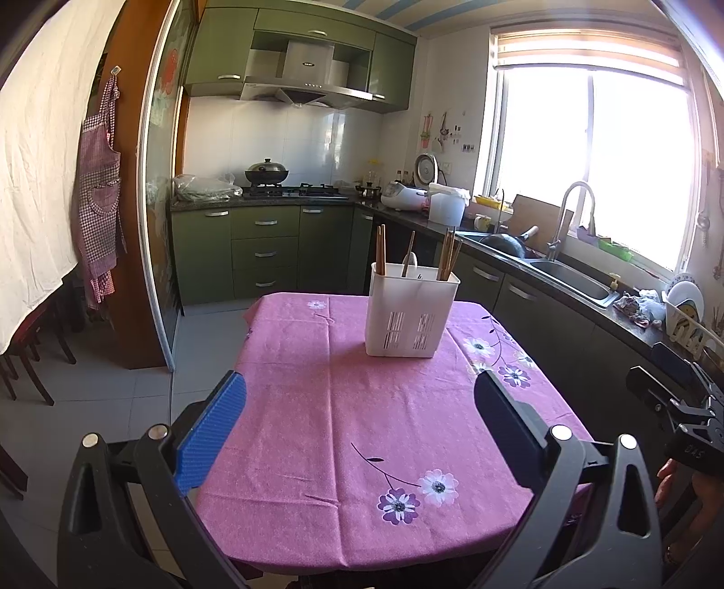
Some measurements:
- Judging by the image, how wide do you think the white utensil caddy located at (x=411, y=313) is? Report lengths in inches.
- 5.4 inches
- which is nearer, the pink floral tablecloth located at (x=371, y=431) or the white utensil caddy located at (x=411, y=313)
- The pink floral tablecloth
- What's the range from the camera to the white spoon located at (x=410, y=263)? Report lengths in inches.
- 19.0 inches
